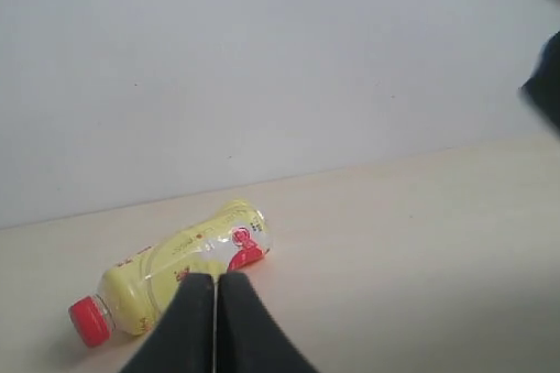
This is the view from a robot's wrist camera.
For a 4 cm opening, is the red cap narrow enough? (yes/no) yes
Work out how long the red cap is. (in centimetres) around 3.8 cm
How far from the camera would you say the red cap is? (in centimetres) around 43.1 cm
